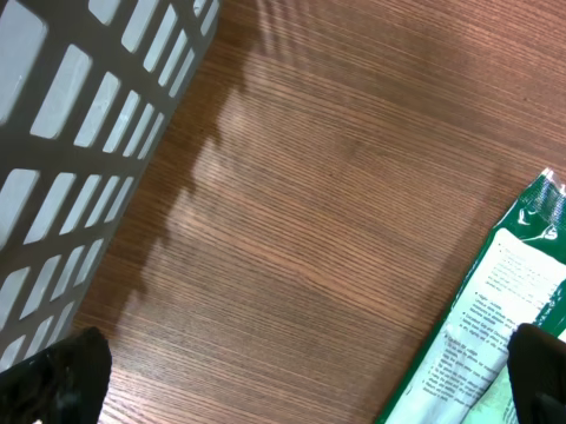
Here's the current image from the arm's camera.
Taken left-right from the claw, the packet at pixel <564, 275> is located sixteen centimetres to the right.
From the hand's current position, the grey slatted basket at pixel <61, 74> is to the left.
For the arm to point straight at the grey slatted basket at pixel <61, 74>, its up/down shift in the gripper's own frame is six centimetres up.
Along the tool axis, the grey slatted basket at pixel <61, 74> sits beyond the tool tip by five centimetres.
